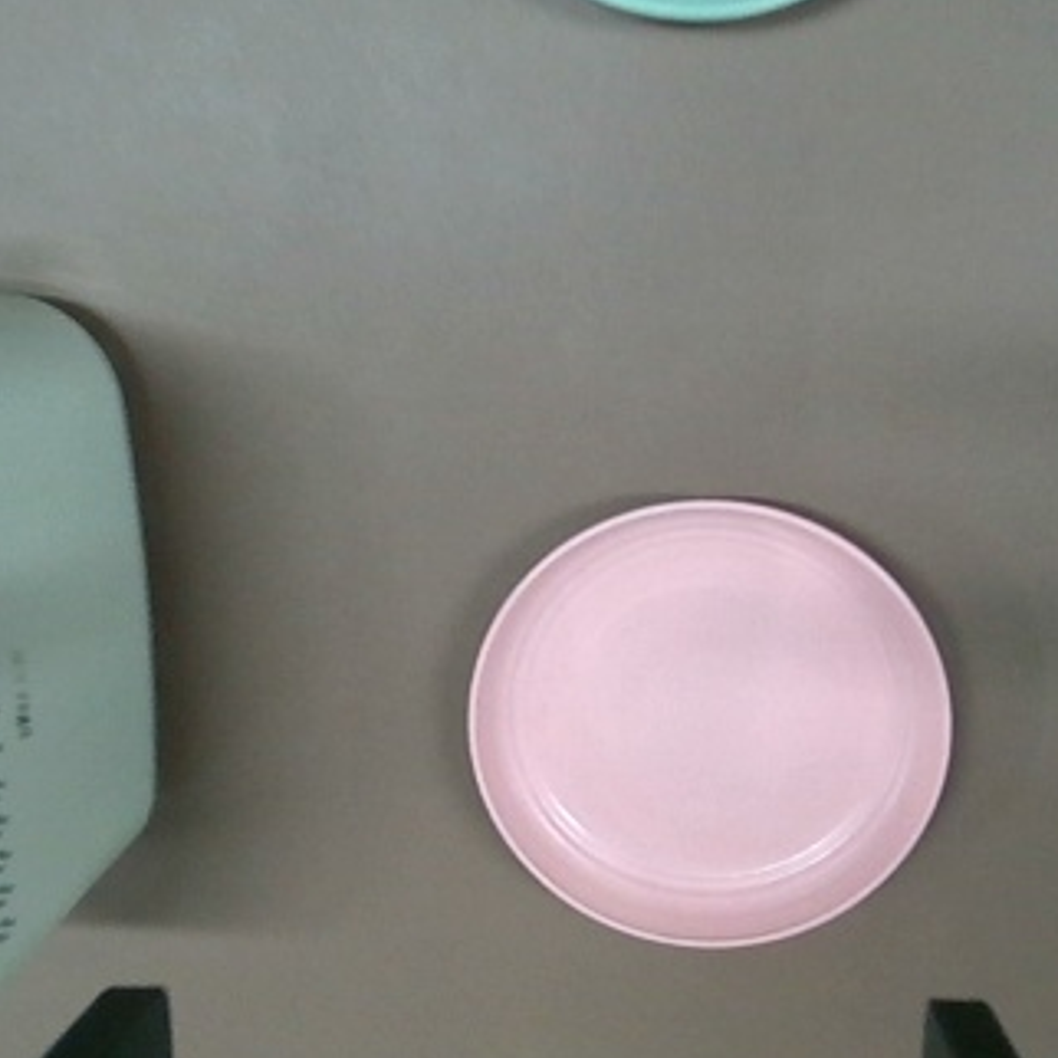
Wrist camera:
the pink plate near x=711, y=694 width estimate: 20 centimetres.
camera range to the pink plate near x=711, y=694: 55 centimetres.
